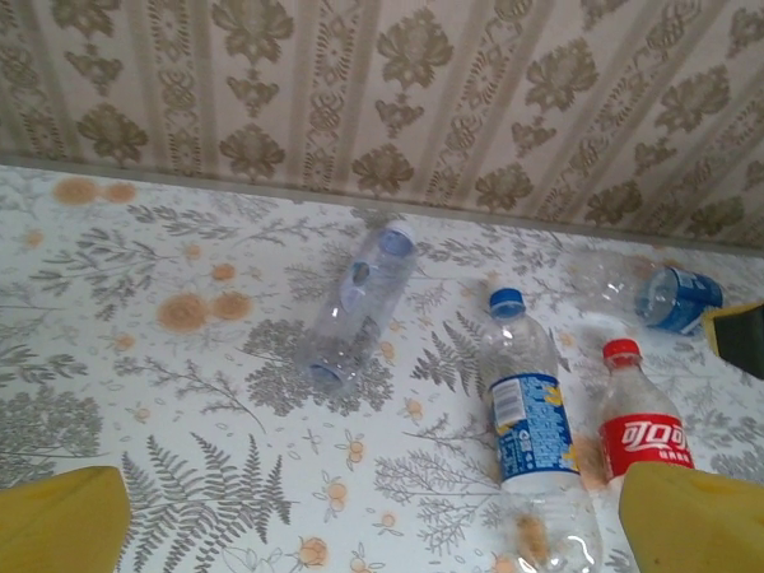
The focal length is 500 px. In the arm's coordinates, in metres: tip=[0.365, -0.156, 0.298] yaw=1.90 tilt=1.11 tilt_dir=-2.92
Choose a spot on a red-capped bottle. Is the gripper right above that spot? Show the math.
Red-capped bottle: at (641, 429)
Where the gripper would land: below the picture
Offset right in the picture: about 0.258 m
Offset up in the picture: about 0.120 m
Picture right, in the arm's axes = (cos(yaw), sin(yaw)) = (cos(1.90), sin(1.90)) = (-0.323, 0.946)
Picture up, in the arm's axes = (-sin(yaw), cos(yaw)) = (-0.946, -0.323)
Move = offset right * picture right + offset up * picture up = 0.258 * (-0.323, 0.946) + 0.120 * (-0.946, -0.323) = (-0.197, 0.205) m
New position = tip + move = (0.365, -0.156) + (-0.197, 0.205) = (0.168, 0.049) m
Length of the move = sqrt((-0.197)^2 + 0.205^2) = 0.284 m
Lined up (within 0.02 m)? 0.284 >= 0.02, so no
